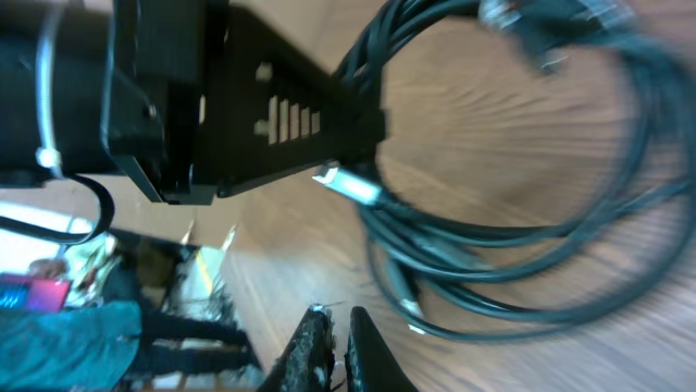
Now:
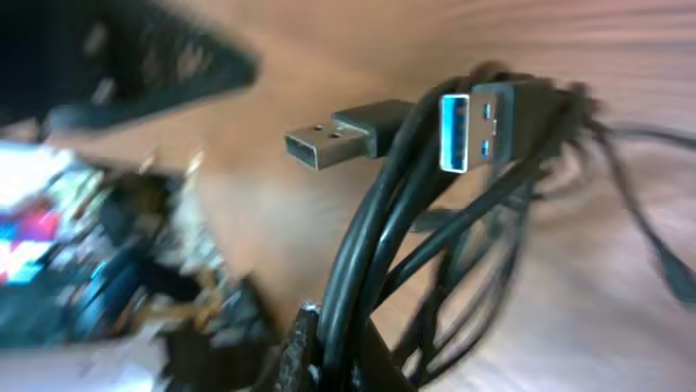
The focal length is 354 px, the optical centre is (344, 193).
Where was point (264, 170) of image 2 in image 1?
[306, 253]
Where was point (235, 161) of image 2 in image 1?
[273, 242]
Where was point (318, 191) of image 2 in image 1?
[365, 278]
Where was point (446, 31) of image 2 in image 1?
[495, 141]
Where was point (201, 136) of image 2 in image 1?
[237, 215]
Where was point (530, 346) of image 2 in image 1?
out of view
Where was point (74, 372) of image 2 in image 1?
out of view
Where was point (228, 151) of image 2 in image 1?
[266, 232]
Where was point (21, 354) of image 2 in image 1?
out of view
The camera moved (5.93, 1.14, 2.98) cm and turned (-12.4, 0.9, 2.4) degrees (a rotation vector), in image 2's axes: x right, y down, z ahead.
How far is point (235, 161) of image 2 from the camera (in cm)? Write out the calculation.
In image 1: (273, 242)
Lens distortion: small
Without the rotation = (273, 242) rotated by (12.4, -0.9, -2.4) degrees = (268, 168)
Parallax in x = 268 - 235 = 33 px
Pixels from centre = 268 - 344 = -76 px
Depth = (focal length * move right - pixels from centre * move ahead) / parallax = (354 * 5.93 - (-76) * 2.98) / 33 = (2099.22 - (-226.48)) / 33 = 2325.7 / 33 = 70.5 cm
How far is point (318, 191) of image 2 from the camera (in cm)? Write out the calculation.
In image 1: (365, 278)
Lens distortion: small
Without the rotation = (365, 278) rotated by (12.4, -0.9, -2.4) degrees = (361, 199)
Parallax in x = 361 - 318 = 43 px
Pixels from centre = 361 - 344 = 17 px
Depth = (focal length * move right - pixels from centre * move ahead) / parallax = (354 * 5.93 - 17 * 2.98) / 43 = (2099.22 - 50.66) / 43 = 2048.56 / 43 = 47.6 cm
